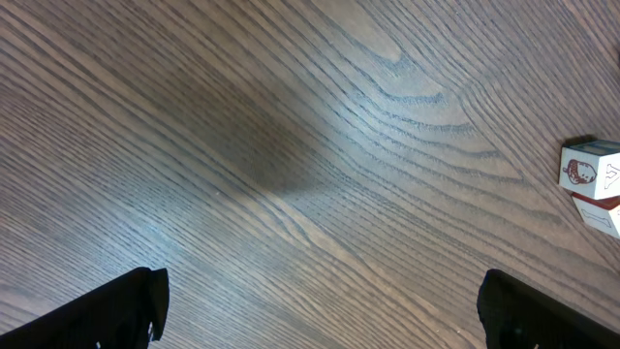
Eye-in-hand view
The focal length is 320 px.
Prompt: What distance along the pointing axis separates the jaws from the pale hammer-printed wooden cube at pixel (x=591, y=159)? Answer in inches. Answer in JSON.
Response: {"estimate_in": 4.7}

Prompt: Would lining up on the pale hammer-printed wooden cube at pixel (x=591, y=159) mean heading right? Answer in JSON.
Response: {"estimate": true}

